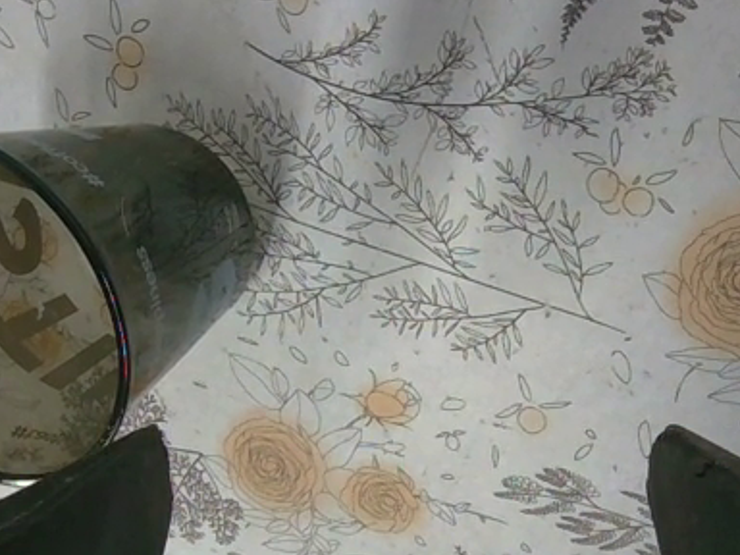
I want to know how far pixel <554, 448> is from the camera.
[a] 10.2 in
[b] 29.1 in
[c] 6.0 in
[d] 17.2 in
[a] 10.2 in

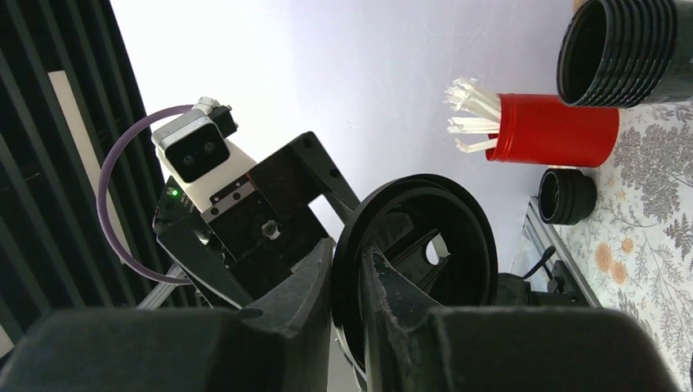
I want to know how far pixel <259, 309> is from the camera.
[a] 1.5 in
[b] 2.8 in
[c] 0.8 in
[b] 2.8 in

